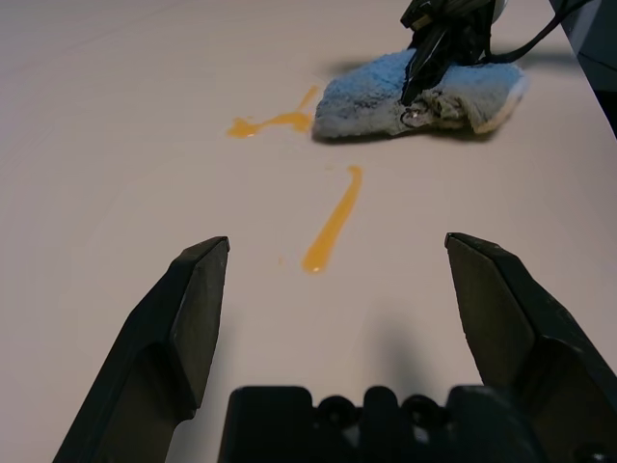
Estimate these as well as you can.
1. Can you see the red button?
Nope.
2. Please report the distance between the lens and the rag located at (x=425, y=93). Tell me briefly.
Approximately 29.9 cm.
